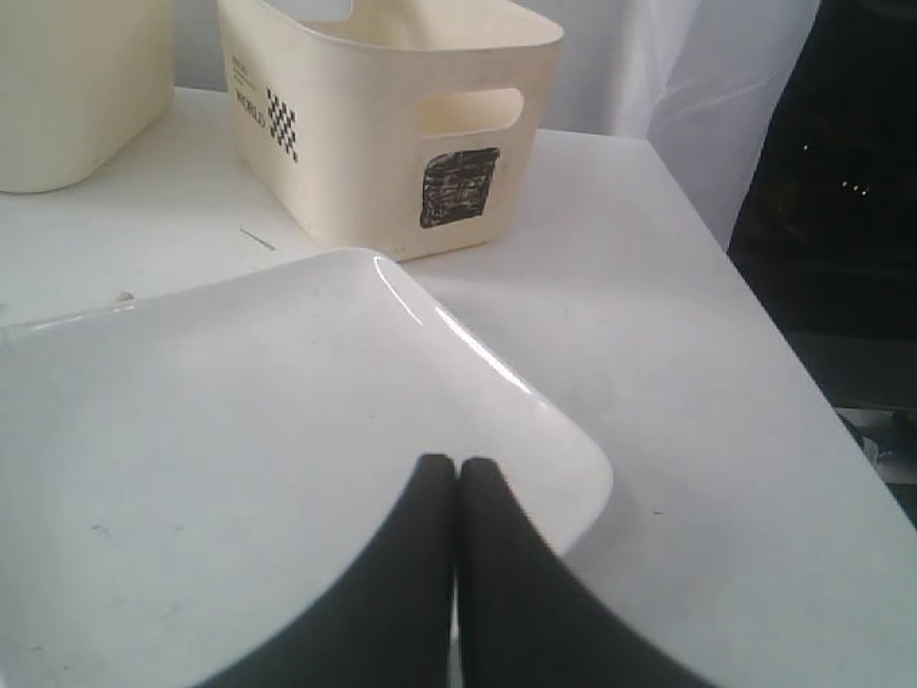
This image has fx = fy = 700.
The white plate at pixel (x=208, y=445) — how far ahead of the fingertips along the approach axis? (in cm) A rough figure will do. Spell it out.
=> nineteen centimetres
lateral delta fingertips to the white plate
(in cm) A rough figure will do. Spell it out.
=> twelve centimetres to the left
